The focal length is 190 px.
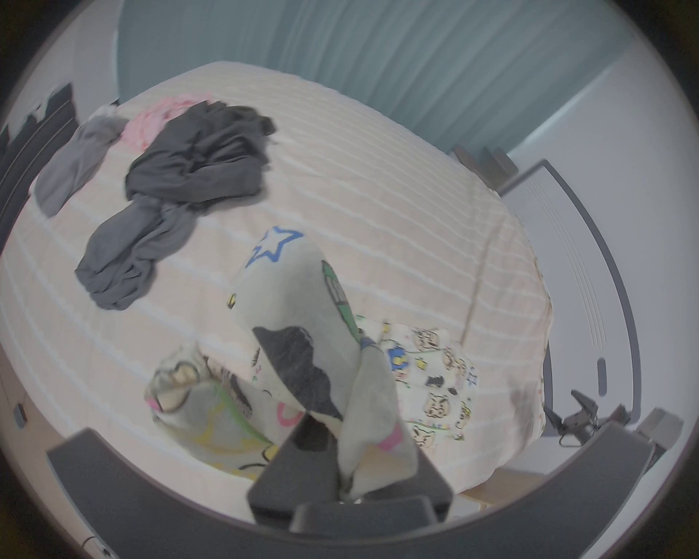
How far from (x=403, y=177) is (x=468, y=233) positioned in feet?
0.97

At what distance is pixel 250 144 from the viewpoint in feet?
0.88

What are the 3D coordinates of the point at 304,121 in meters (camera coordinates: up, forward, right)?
(0.488, 0.470, -0.138)

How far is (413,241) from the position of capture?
1.402 ft

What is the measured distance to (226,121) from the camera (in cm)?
23.5

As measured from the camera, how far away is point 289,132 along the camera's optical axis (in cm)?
41.9

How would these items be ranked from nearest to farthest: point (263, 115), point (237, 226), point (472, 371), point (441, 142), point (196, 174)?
1. point (196, 174)
2. point (237, 226)
3. point (472, 371)
4. point (263, 115)
5. point (441, 142)

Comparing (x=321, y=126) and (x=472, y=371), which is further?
(x=321, y=126)

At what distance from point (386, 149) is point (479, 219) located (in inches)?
17.91

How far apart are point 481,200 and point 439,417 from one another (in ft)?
2.87

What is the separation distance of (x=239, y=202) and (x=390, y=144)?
2.083 feet

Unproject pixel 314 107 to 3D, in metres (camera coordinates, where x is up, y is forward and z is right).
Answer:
(0.639, 0.544, -0.129)

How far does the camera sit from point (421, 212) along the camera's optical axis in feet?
1.64

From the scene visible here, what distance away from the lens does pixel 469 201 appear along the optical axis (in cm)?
70.0

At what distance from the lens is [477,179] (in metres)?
0.90

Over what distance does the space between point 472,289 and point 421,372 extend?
0.32 metres

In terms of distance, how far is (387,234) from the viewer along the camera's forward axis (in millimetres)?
398

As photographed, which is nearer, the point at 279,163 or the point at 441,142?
the point at 279,163

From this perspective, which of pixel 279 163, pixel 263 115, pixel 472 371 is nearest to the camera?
pixel 472 371

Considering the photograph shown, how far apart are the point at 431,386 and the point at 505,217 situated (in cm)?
80.7

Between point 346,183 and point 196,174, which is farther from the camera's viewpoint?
point 346,183

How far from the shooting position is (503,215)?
0.66m

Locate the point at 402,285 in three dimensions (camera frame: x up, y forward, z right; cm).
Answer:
(-1.2, 35.8, 10.3)
